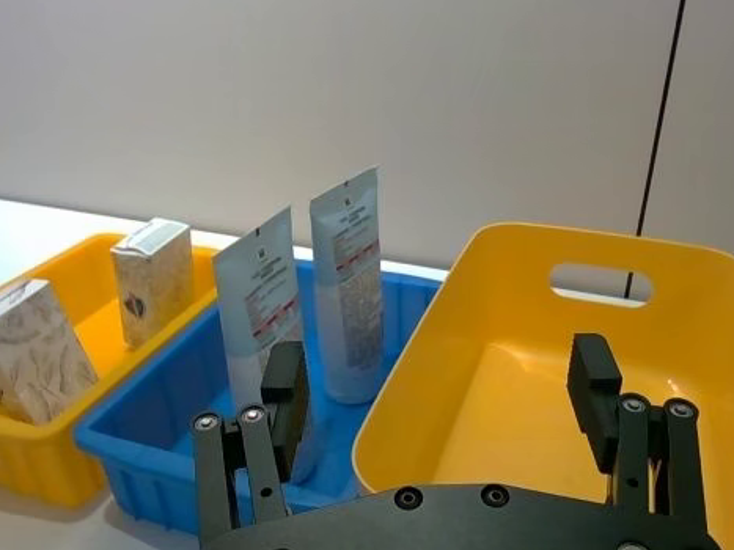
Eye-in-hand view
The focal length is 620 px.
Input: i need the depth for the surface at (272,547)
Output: 11.5 centimetres
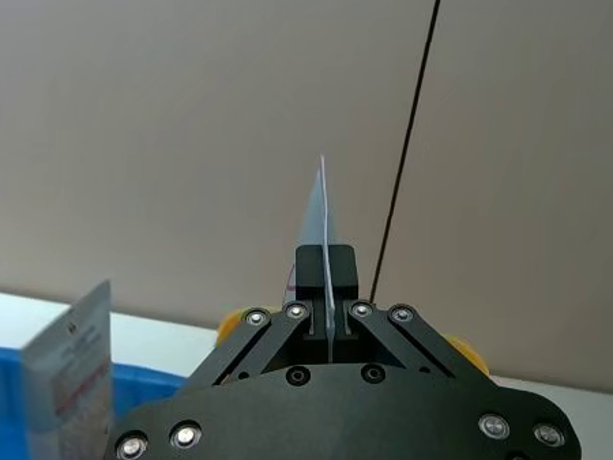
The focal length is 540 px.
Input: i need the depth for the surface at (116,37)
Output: 44.0 centimetres
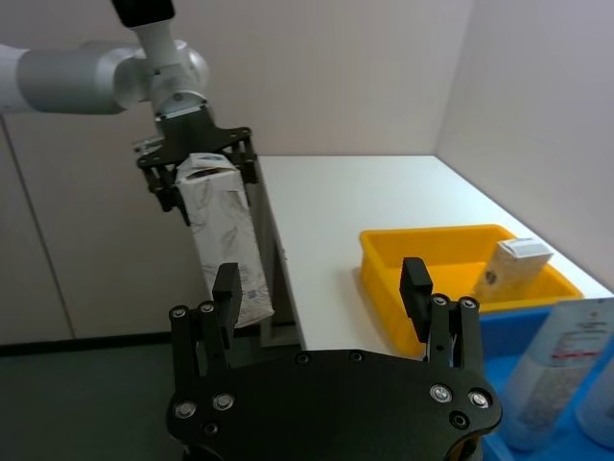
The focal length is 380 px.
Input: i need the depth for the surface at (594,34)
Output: 57.1 centimetres
